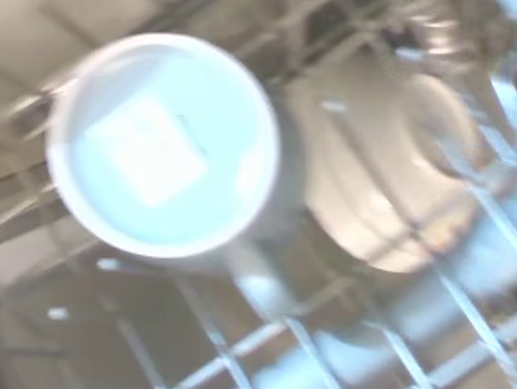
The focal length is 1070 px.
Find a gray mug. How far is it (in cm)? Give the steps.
Position in the image: (167, 147)
Opposite edges: (148, 261), (239, 64)
Span in the image = √((239 − 148)² + (261 − 64)²) = 217 px
True span ≈ 7.3 cm
Distance from the camera = focal length × true span ÷ span in the image = 1070 × 7.3 ÷ 217 = 36.0 cm
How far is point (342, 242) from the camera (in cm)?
45.6
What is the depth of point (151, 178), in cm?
37.1
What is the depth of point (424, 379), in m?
0.43
